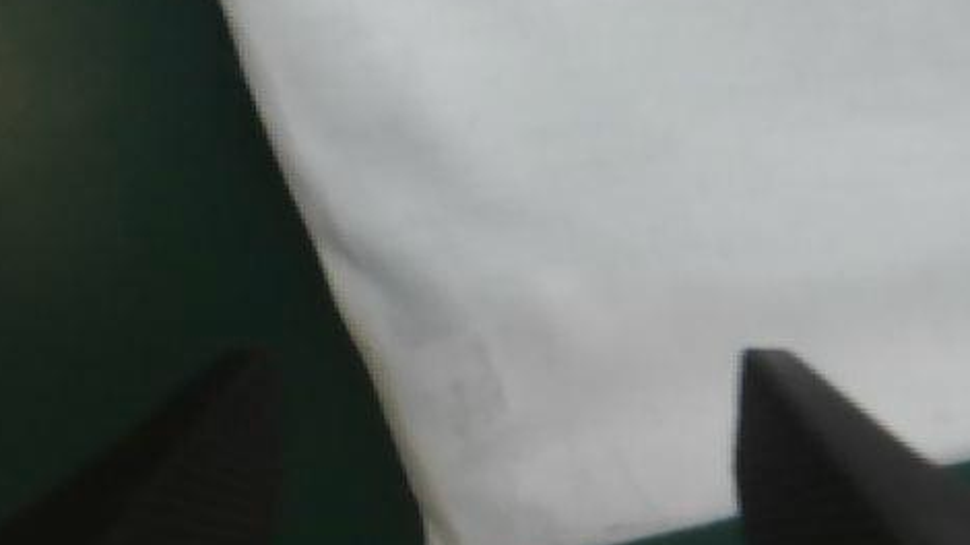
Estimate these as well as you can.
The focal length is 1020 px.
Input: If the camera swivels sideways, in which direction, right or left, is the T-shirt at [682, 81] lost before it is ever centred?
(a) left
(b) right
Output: a
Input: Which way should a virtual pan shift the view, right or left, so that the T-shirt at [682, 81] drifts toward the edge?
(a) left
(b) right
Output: a
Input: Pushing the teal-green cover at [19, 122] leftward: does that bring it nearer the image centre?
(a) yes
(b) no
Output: b
